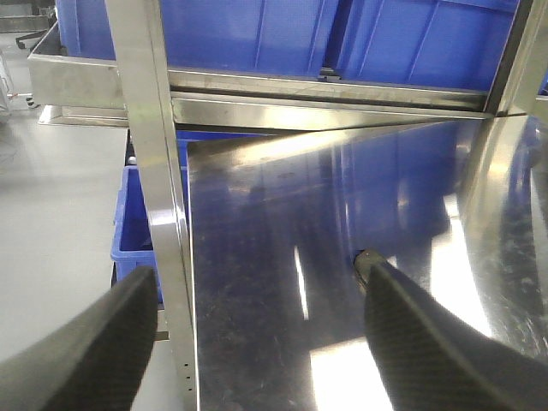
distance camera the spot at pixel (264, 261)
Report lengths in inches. 17.5 in.
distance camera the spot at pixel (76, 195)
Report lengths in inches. 69.5 in.
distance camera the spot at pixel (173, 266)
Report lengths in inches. 30.0 in.
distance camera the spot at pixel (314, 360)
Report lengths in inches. 13.7 in.
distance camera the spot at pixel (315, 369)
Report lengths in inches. 13.5 in.
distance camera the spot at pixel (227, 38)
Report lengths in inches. 28.5 in.
